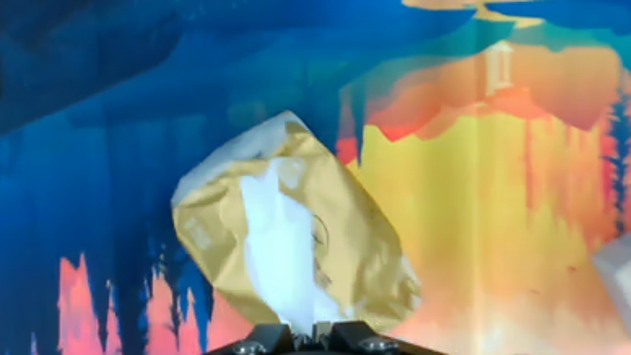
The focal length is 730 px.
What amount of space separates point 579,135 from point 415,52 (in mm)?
116

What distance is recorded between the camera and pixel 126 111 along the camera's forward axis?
43.2cm

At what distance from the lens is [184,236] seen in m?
0.402

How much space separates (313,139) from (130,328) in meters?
0.169

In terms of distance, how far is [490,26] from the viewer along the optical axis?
0.436 m

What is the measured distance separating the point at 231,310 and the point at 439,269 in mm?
132

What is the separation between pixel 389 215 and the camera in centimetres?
45.4

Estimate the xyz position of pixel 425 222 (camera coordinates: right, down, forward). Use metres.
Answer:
(0.068, 0.028, 0.455)

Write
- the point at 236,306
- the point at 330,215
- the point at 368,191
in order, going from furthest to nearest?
the point at 368,191
the point at 236,306
the point at 330,215

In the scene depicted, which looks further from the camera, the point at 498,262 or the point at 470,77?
the point at 498,262

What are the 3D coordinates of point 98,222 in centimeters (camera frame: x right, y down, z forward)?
(-13.0, 2.7, 44.3)

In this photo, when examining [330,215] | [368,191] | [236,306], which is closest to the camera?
[330,215]

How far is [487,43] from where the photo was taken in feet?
1.433

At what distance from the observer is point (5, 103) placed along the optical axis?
426 millimetres

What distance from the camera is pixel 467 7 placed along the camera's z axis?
42.5 centimetres

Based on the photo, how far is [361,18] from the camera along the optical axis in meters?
0.430

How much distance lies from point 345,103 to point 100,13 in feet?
0.498

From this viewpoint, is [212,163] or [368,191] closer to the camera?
[212,163]

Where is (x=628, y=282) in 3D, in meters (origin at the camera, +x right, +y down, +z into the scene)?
(0.177, 0.059, 0.419)

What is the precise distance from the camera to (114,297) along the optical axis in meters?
0.453

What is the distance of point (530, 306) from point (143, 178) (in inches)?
10.06

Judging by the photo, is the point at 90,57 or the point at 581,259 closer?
the point at 90,57

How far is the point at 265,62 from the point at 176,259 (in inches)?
5.19
